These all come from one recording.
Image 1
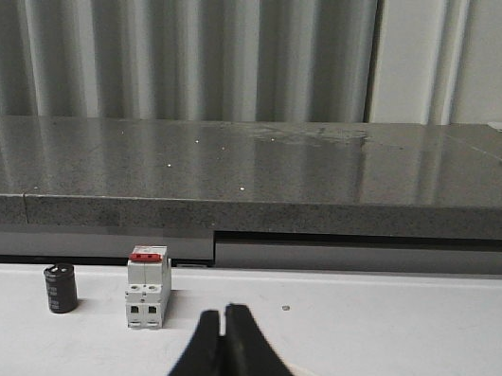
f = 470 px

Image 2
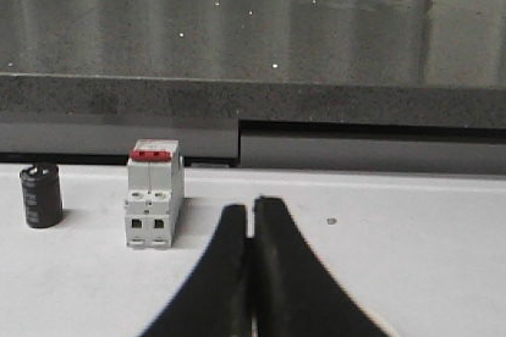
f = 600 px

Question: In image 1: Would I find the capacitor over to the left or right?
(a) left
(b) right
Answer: (a) left

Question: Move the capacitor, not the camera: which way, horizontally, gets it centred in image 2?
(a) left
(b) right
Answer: (b) right

